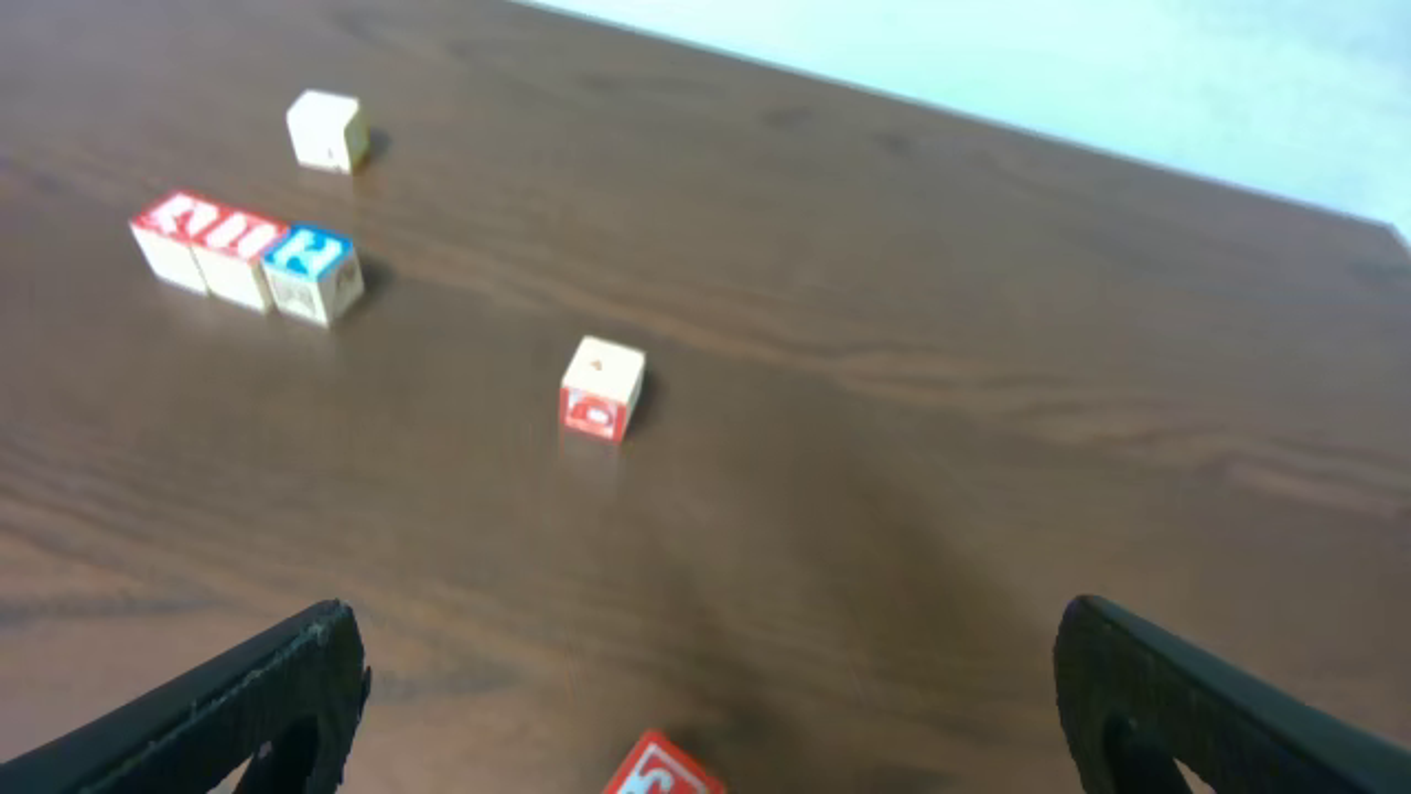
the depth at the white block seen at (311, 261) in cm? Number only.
32.0
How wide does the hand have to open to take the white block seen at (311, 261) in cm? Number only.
4.5
